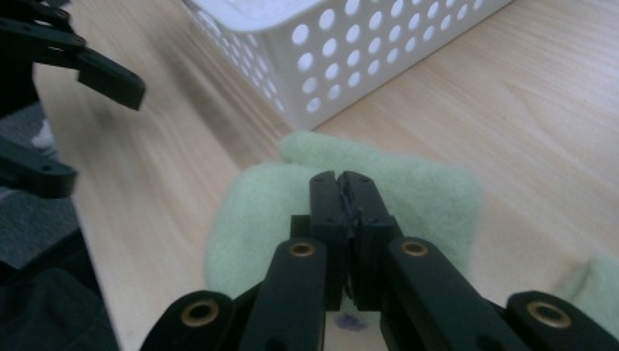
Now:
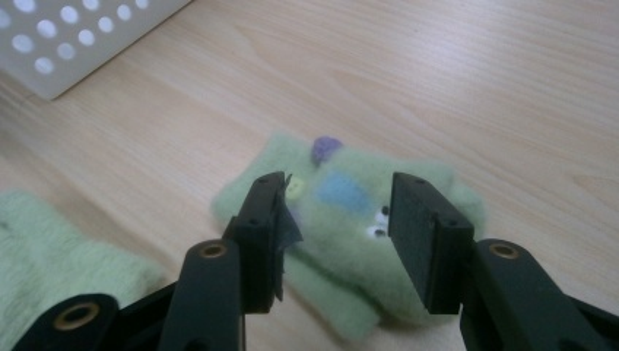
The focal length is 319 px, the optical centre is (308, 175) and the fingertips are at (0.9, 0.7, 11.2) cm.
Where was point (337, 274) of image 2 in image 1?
out of view
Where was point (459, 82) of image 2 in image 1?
out of view
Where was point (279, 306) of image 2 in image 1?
out of view
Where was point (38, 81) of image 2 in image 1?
[302, 118]
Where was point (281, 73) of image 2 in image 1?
[573, 158]
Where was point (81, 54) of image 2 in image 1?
[342, 95]
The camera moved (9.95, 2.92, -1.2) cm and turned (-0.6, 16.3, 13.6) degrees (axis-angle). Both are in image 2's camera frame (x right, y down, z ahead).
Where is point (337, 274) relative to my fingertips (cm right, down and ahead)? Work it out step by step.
Same point in image 1: out of view, so can't triangulate
Estimated depth ≈ 12.5 cm
Right of the camera = (x - centre x) * depth / focal length = (337 - 308) * 12.5 / 319 = 1.1 cm
Down from the camera = (y - centre y) * depth / focal length = (274 - 175) * 12.5 / 319 = 3.9 cm
Offset = (right, down, depth) - fingertips = (1.1, 3.9, 12.5) - (0.9, 0.7, 11.2) = (0.2, 3.2, 1.3) cm
Between the fingers? no
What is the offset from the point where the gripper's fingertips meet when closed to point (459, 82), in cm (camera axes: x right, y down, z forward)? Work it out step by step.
Same point in image 1: out of view, so can't triangulate
Estimated depth ≈ 19.7 cm
Right of the camera = (x - centre x) * depth / focal length = (459 - 308) * 19.7 / 319 = 9.3 cm
Down from the camera = (y - centre y) * depth / focal length = (82 - 175) * 19.7 / 319 = -5.7 cm
Offset = (right, down, depth) - fingertips = (9.3, -5.7, 19.7) - (0.9, 0.7, 11.2) = (8.4, -6.4, 8.5) cm
Between the fingers? no
